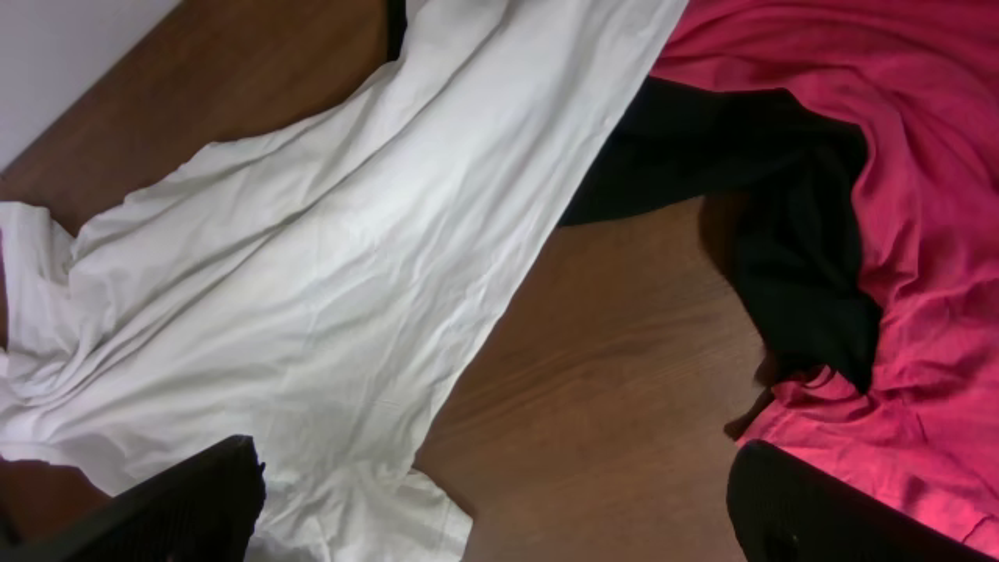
Between the black garment @ column 698, row 142 and the white garment @ column 269, row 305, my fingertips are closest to the black garment.
Taken left-right from the claw, the red garment @ column 885, row 63 is located 8.4 inches to the right.
Ignoring sideways offset, the red garment @ column 885, row 63 is ahead of the fingertips along the gripper's pointing direction by 9.0 inches.
